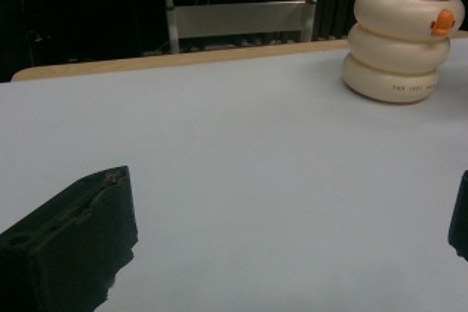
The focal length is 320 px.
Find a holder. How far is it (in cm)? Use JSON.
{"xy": [402, 51], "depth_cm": 30.1}
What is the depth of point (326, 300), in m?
0.164
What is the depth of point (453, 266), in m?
0.184
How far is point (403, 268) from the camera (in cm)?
18.2
